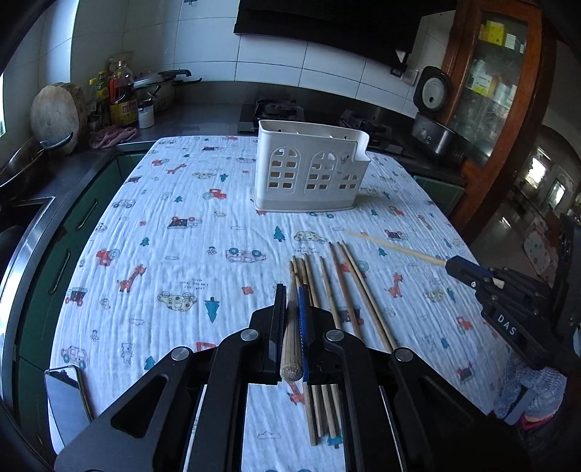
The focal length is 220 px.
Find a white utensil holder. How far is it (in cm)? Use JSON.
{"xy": [309, 170], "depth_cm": 33.9}
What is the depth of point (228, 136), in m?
0.60
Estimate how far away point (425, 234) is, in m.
0.42
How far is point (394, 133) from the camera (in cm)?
106.5
